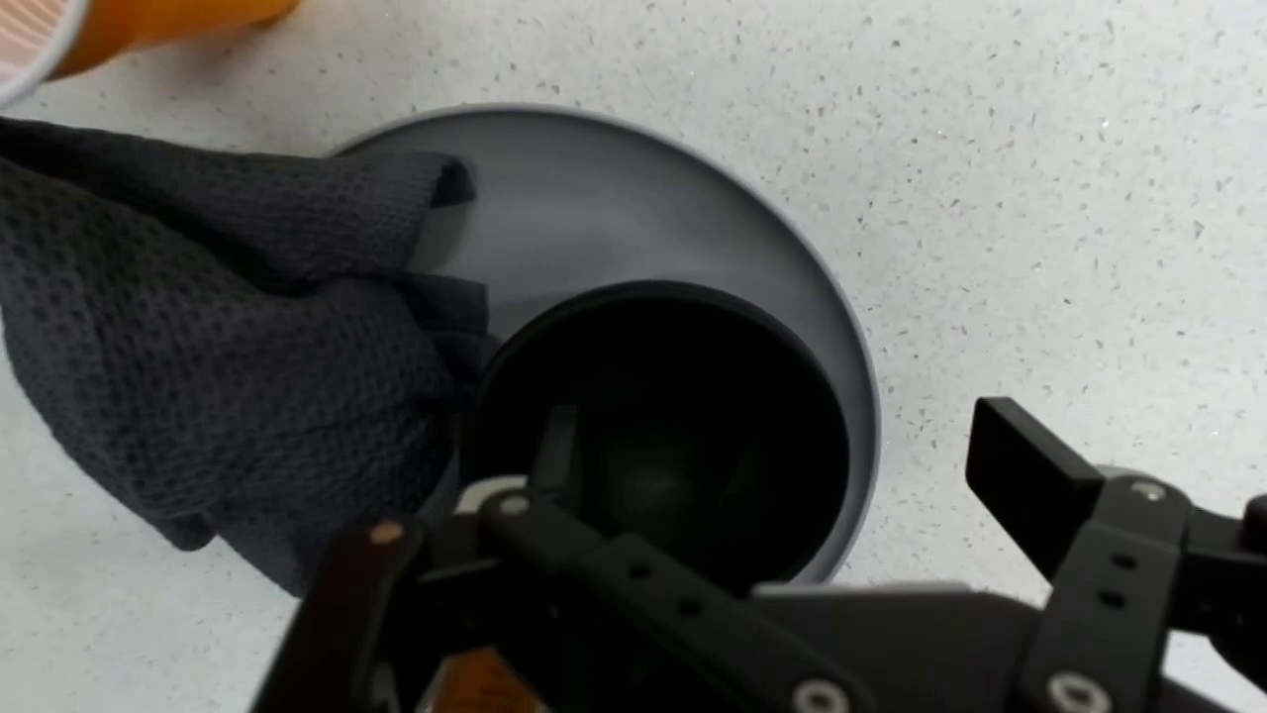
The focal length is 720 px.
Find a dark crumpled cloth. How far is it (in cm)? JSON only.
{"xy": [227, 395], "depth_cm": 19.9}
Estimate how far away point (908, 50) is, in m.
0.233
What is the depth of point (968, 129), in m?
0.242
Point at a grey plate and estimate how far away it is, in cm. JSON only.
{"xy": [615, 212], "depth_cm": 25.8}
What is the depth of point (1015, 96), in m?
0.237
